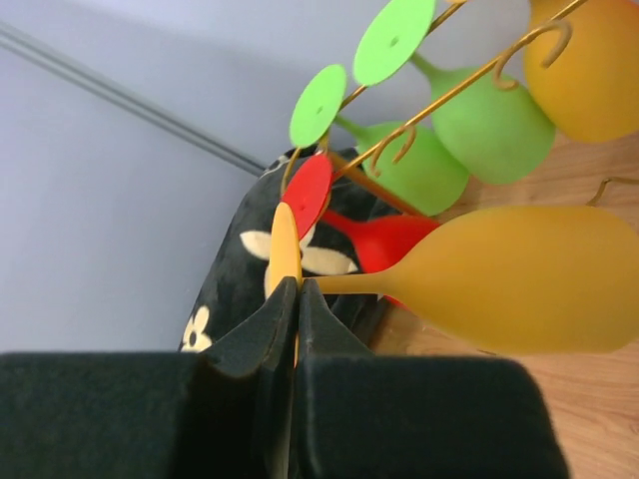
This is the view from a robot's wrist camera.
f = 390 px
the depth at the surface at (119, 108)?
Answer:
78.1 cm
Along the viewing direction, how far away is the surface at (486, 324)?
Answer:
14.5 cm
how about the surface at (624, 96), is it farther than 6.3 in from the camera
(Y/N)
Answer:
Y
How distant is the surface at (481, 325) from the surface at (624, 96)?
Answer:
21.8 cm
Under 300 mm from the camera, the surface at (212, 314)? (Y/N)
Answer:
N
